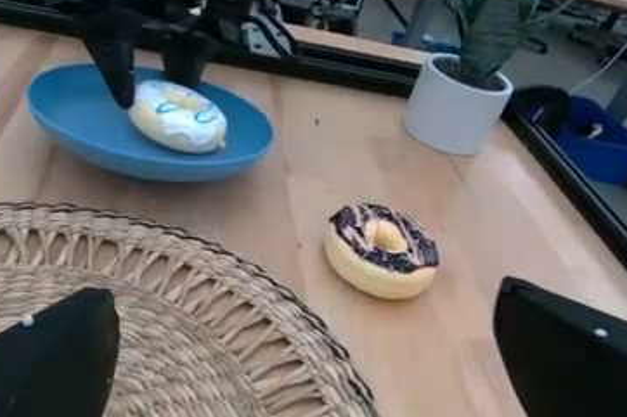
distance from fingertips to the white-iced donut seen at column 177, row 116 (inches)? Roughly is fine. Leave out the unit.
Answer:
13
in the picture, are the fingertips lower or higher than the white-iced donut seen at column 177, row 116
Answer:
lower
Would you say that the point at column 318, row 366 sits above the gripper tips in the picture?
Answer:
no
